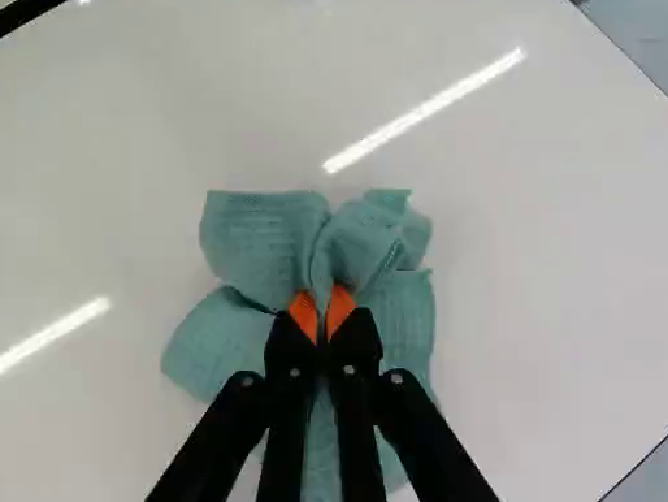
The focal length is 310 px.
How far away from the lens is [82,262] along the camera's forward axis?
0.760 ft

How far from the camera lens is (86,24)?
0.907ft

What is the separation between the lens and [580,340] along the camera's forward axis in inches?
9.07

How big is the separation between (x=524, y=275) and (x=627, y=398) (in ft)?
0.355

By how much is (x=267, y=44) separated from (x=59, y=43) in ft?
0.643

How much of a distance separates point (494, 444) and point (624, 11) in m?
1.776

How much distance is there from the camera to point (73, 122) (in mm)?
256

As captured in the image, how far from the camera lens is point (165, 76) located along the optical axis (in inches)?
10.54

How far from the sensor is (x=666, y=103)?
273 millimetres

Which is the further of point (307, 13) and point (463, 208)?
point (307, 13)

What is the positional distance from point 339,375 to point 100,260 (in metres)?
0.217

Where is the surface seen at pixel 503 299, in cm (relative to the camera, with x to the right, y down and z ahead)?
(12.5, 3.6, 23.5)

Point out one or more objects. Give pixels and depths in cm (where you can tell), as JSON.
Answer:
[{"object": "green towel", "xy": [256, 237]}, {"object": "table", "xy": [571, 223], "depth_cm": 24.9}]

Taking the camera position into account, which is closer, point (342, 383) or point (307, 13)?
point (342, 383)

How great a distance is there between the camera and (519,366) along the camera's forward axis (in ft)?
0.741

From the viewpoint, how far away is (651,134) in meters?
0.267

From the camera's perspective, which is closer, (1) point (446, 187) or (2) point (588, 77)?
(1) point (446, 187)

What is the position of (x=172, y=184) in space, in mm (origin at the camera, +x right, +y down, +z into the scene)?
(-132, -55, 248)
